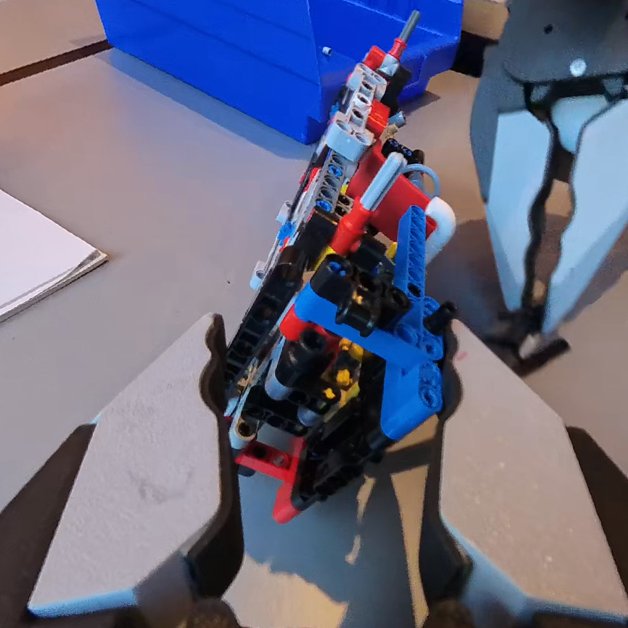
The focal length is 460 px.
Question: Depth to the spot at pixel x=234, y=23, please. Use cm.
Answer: Close to 37.1 cm.

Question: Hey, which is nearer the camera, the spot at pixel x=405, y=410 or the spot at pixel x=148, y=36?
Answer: The spot at pixel x=405, y=410 is in front.

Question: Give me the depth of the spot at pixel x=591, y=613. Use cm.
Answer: 5.5 cm or so.

